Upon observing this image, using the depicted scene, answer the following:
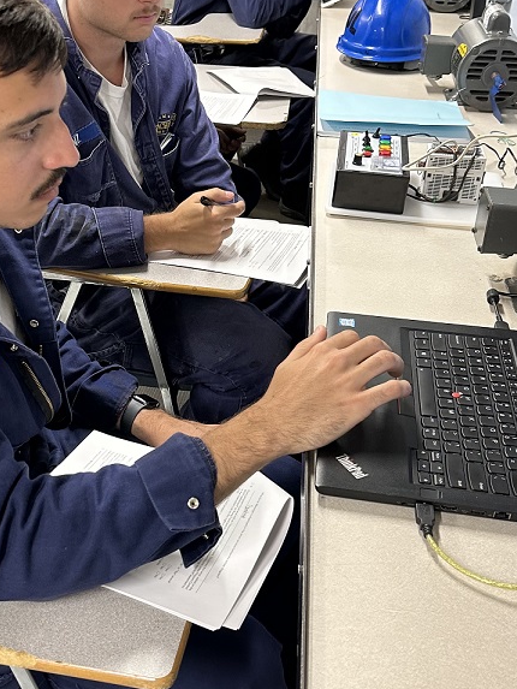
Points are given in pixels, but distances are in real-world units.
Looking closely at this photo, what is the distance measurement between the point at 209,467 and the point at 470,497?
29 centimetres

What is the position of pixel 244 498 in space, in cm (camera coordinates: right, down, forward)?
(-2, 19, 112)

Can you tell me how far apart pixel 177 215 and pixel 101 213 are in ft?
0.50

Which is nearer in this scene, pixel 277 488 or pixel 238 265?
pixel 277 488

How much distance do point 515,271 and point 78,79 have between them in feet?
3.12

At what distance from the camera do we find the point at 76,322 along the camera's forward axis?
1948 millimetres

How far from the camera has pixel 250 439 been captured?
1027 millimetres

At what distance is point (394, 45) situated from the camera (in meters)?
2.63

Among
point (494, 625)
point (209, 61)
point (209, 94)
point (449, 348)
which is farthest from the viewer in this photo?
point (209, 61)

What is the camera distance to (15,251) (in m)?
1.24

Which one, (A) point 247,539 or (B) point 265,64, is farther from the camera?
(B) point 265,64

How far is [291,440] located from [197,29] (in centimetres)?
255

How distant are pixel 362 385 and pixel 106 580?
0.36 meters

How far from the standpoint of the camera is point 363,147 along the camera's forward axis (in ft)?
5.86

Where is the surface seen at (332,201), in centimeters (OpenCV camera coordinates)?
(14, -27, 171)

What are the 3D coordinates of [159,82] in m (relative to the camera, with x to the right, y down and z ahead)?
(-0.23, -0.60, 2.00)

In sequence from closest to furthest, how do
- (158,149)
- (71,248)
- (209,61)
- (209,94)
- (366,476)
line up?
(366,476)
(71,248)
(158,149)
(209,94)
(209,61)

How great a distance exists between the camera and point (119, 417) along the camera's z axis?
1383mm

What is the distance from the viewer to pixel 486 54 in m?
2.23

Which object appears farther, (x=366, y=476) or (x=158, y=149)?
(x=158, y=149)

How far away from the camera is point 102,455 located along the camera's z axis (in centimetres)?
117

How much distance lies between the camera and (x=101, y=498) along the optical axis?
944 millimetres

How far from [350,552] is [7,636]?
1.18 ft
